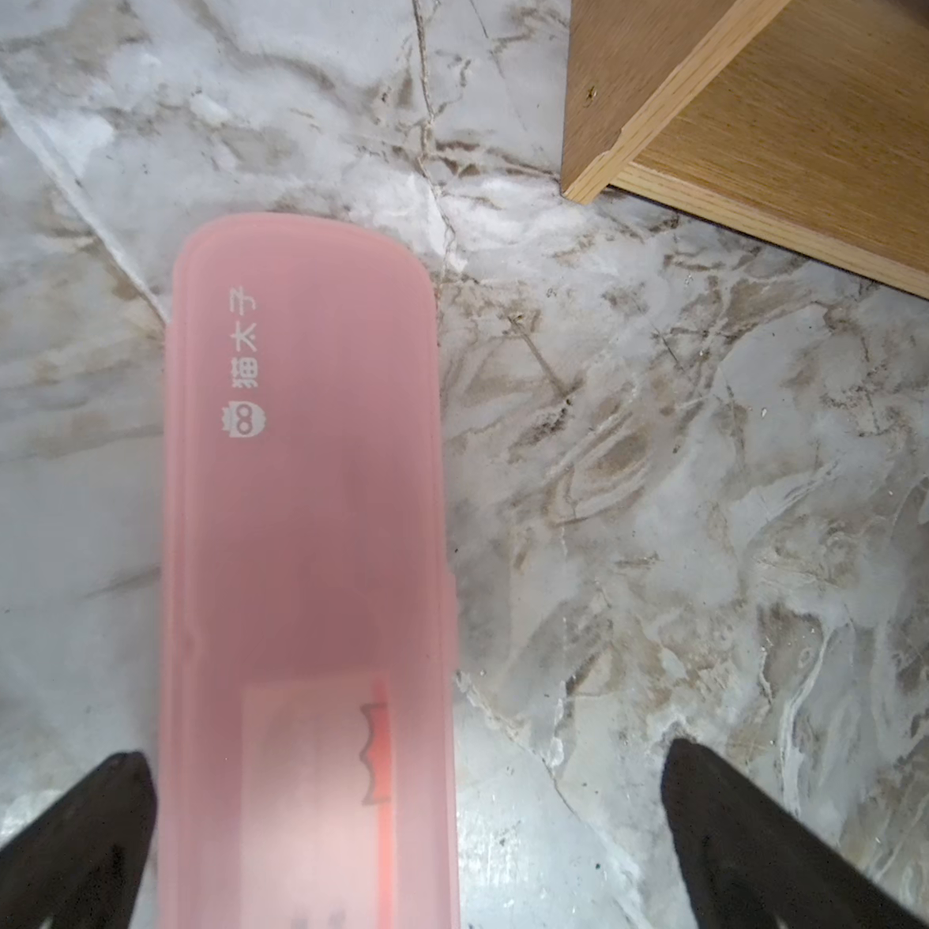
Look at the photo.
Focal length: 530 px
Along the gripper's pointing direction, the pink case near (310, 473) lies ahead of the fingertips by 2.5 inches.
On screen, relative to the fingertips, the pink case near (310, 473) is higher.
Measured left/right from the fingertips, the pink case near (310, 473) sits 1.0 inches left.
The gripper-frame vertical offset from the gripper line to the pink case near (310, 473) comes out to 1.0 inches up.
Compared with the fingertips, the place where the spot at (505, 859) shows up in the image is lower.
